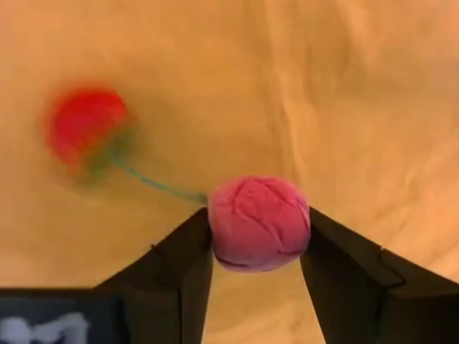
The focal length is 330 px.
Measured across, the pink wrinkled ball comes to 0.027 m.
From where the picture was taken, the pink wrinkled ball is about 0.088 m away.
